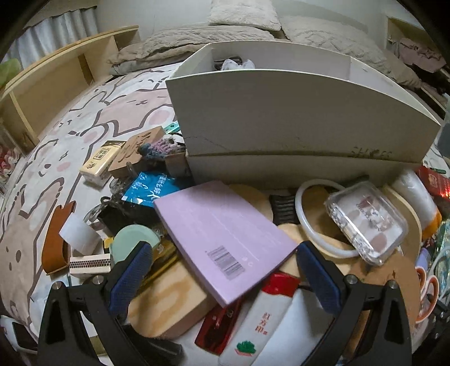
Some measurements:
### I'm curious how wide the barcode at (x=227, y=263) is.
1.1 cm

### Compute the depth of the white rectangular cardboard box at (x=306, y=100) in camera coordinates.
9.5 cm

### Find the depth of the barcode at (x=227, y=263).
9.5 cm

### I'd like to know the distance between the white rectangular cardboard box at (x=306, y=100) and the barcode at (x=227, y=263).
11.7 cm

